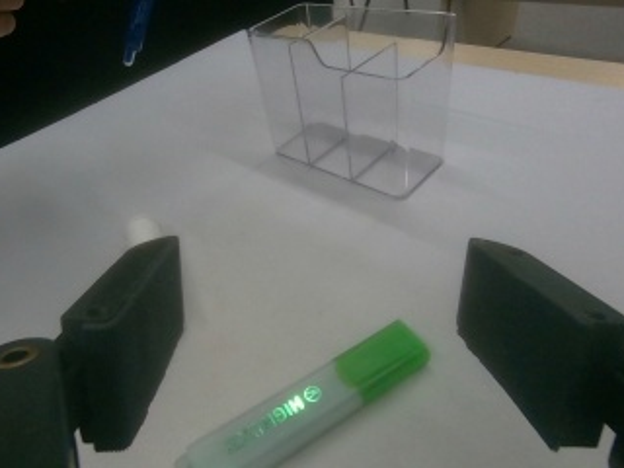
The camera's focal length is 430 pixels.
How far off is the green highlighter @ [309, 404] from whoever took this picture? No need to be exact.
=> 18 cm
Please tell me whether point [535, 385] or point [18, 336] is farther from the camera.
=> point [18, 336]
Relative to point [351, 78], how far back does point [73, 217] sit? No need to be exact.
=> 8 cm
Give me the direct distance from the green highlighter @ [309, 404] to point [73, 217]. No need to be exact.
=> 26 cm
Estimate the distance from the camera to point [445, 98]. No need to be exact.
=> 28 cm
Range to point [151, 123]? No need to be exact.
=> 44 cm
From the camera, how far is point [291, 353]? No need to be exact.
=> 22 cm
What's the spatial distance between point [151, 123] and point [351, 78]? No need to be exact.
=> 27 cm
